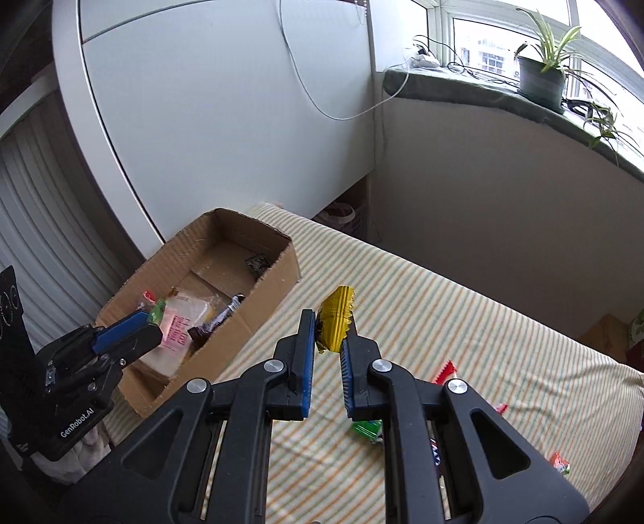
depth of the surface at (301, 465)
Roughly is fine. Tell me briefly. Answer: It's 161 millimetres away.
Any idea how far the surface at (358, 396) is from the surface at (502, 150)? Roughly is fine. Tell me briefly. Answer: Straight line: 623 millimetres.
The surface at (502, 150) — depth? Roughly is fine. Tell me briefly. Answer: Roughly 434 millimetres from the viewpoint.
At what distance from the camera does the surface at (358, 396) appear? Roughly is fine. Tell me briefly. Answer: 67 millimetres or so.
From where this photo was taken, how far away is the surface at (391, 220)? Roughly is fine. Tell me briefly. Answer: About 830 millimetres.
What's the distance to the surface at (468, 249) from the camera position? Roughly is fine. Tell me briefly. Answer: Roughly 670 millimetres.
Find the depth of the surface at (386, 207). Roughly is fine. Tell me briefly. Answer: About 817 millimetres.
